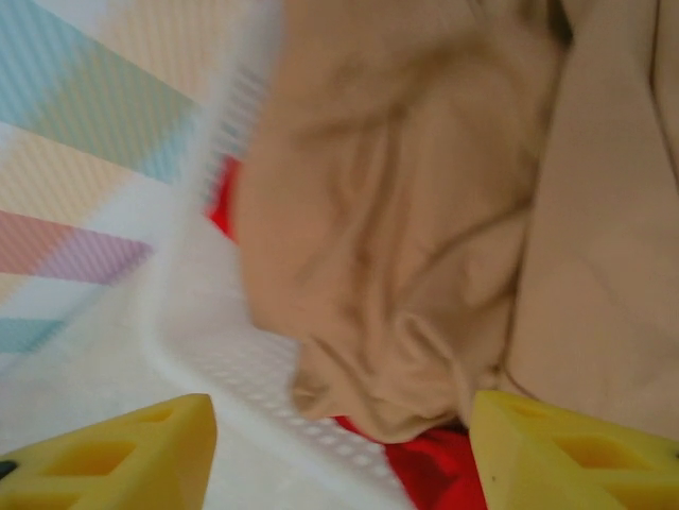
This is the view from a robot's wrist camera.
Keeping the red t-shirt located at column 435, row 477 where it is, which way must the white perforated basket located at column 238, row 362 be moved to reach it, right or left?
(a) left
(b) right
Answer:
b
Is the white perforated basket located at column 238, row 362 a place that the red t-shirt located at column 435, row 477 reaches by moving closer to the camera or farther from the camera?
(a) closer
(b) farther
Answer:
b
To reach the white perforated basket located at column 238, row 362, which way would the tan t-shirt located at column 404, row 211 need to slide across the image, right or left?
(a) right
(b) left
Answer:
b
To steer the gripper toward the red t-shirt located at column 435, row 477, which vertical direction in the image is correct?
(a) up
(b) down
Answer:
b
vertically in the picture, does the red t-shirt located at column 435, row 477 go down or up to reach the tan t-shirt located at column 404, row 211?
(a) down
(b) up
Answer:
b
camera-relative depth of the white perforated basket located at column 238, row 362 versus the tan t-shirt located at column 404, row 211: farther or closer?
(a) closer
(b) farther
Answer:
b
